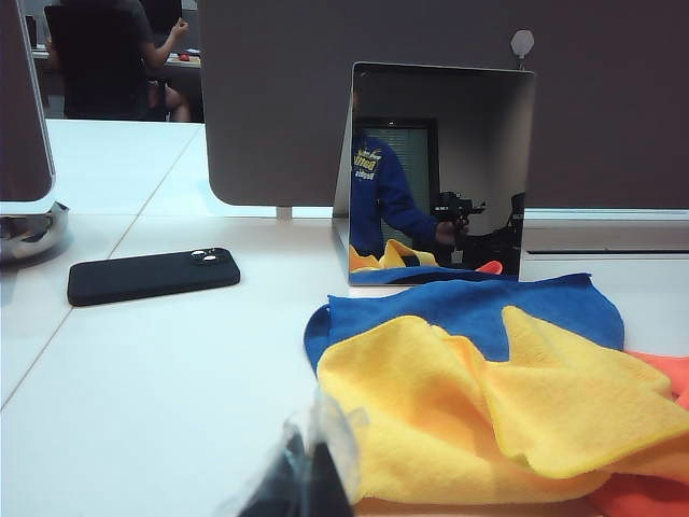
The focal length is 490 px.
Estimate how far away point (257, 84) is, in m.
0.61
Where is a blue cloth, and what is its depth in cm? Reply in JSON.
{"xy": [465, 307], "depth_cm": 48.0}
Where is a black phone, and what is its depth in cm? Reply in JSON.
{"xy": [207, 268], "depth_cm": 52.3}
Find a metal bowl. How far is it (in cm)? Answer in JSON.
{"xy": [27, 236], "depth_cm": 51.7}
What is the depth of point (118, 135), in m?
1.11
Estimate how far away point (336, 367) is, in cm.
34.5
